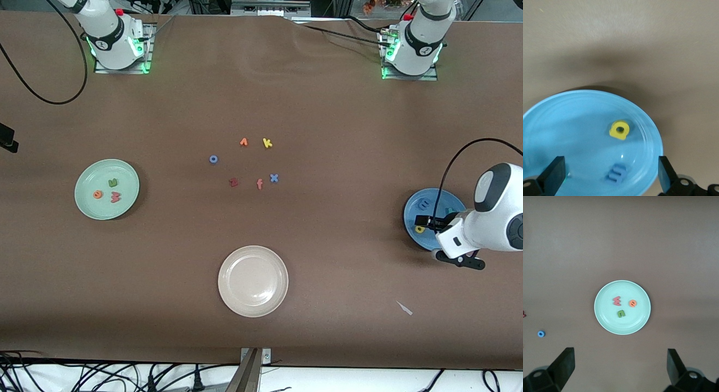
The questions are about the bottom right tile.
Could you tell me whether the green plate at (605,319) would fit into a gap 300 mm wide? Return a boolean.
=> True
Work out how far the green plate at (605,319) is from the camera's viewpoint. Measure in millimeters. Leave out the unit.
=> 583
